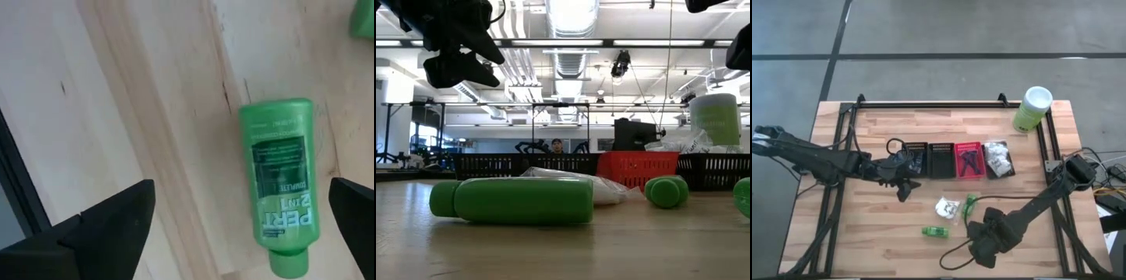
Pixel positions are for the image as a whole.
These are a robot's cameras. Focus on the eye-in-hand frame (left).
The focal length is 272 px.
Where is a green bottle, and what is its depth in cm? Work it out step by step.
Pixel: (281, 184)
Opposite edges: (249, 191), (313, 187)
Apparent size = √((313 - 249)² + (191 - 187)²) = 64 px
Real size ≈ 3.2 cm
Distance from the camera = focal length × real size / apparent size = 272 × 3.2 / 64 = 13.6 cm
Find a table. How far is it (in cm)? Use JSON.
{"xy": [167, 124], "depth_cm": 15.9}
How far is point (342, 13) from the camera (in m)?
0.143
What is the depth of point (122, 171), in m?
0.165
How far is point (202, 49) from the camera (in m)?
0.150
